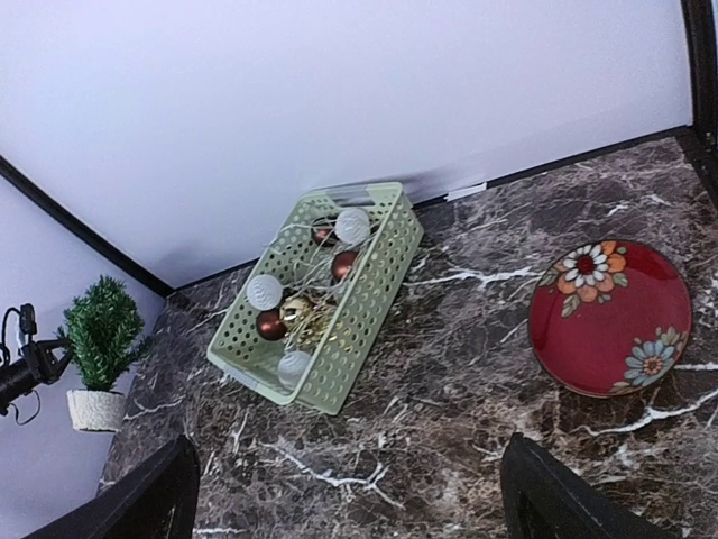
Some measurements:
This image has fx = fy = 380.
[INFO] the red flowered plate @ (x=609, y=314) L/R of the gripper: right
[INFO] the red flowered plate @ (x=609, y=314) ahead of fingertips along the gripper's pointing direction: 18.7 centimeters
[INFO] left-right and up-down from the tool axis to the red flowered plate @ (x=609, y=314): right by 23.7 centimeters, down by 7.6 centimeters
